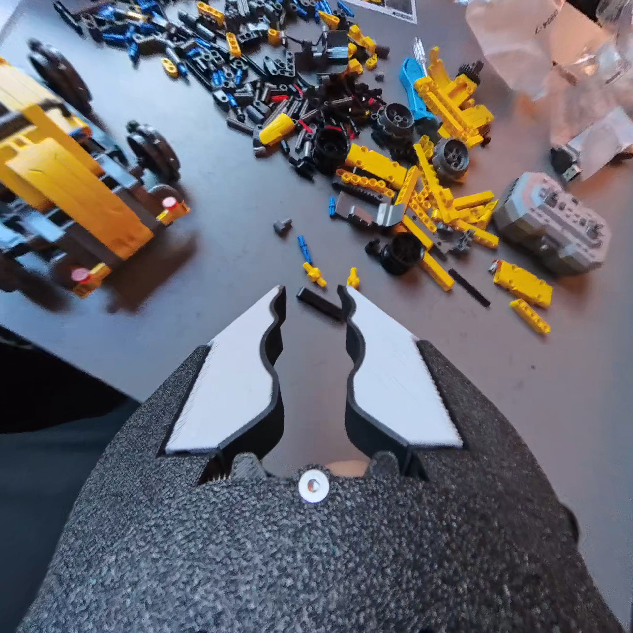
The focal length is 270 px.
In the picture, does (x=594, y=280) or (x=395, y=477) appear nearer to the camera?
(x=395, y=477)

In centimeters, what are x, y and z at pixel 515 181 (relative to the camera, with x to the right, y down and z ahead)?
(19.3, -13.0, 25.7)

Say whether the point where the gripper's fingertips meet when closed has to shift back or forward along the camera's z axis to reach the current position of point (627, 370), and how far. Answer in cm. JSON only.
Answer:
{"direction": "forward", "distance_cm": 10.6}

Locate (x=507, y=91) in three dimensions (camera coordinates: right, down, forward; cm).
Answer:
(23.4, -27.5, 32.5)

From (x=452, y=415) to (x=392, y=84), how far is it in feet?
1.15

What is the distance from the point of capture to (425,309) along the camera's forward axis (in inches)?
8.90

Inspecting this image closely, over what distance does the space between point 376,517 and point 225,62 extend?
1.120ft

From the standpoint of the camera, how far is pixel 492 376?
0.738ft

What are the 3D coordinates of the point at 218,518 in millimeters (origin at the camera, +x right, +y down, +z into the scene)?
(-17, 36, 47)

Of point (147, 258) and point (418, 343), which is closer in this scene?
point (418, 343)

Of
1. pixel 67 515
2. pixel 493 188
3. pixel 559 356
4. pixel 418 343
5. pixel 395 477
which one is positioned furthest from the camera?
pixel 493 188

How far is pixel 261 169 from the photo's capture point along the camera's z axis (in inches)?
8.81

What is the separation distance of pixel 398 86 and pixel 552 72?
0.17 m

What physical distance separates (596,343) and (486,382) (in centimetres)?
13.9

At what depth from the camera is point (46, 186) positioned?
133 millimetres

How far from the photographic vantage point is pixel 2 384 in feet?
0.90

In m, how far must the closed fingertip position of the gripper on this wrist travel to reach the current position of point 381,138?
0.20

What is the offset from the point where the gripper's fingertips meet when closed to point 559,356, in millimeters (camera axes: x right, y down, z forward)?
(225, 51, 93)

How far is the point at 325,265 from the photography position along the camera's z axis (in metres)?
0.21

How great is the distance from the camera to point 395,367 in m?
0.09

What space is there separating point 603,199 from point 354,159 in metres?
0.32

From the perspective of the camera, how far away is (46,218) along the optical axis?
0.462 feet

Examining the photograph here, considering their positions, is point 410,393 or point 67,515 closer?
point 410,393

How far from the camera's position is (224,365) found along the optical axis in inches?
3.34

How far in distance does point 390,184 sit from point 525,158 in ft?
0.62

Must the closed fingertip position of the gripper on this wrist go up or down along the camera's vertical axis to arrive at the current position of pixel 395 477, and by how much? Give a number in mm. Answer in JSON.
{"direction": "down", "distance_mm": 48}

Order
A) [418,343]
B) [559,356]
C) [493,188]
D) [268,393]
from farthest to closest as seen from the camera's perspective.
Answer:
[493,188]
[559,356]
[418,343]
[268,393]
